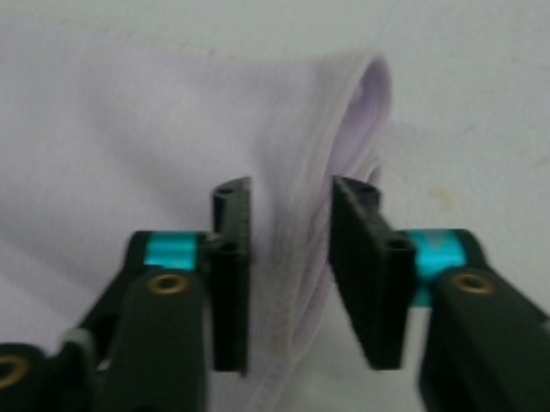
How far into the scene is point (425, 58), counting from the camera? 7.5 in
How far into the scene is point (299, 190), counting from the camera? 4.6 in
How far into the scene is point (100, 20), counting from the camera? 9.9 in
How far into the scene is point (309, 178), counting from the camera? 4.6 in
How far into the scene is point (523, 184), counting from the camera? 6.0 in
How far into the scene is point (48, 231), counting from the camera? 6.4 in
